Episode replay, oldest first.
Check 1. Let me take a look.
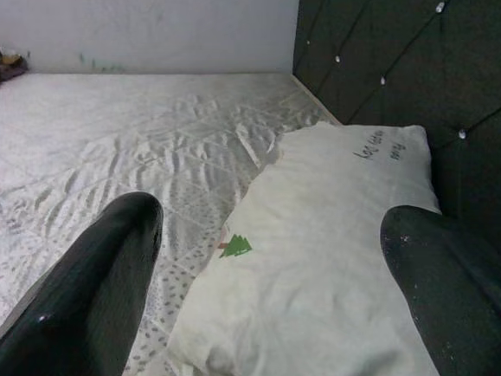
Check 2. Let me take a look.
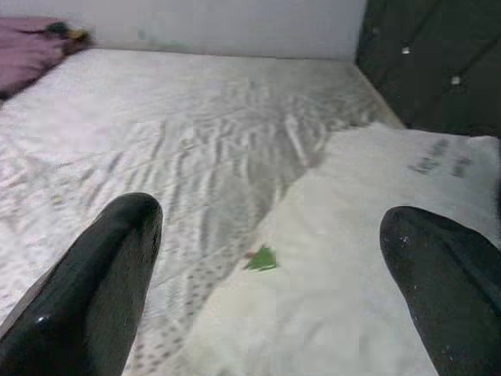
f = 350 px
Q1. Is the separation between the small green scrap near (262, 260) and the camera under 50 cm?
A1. yes

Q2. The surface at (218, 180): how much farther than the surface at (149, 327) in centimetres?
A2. 26.6

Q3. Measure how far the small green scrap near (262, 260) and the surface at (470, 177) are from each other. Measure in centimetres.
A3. 33.6

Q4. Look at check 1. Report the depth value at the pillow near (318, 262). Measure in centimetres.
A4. 37.5

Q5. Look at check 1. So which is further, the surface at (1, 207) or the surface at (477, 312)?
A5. surface at (1, 207)

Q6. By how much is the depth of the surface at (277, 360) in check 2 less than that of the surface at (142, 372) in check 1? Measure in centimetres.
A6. 10.5

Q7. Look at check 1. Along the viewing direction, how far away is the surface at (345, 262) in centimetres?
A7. 37.0

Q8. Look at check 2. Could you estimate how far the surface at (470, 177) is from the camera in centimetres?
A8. 50.6

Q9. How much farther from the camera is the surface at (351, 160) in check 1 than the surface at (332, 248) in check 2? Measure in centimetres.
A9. 15.5

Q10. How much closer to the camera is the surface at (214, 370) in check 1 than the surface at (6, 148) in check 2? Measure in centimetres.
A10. 42.2

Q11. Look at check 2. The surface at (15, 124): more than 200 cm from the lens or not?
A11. no

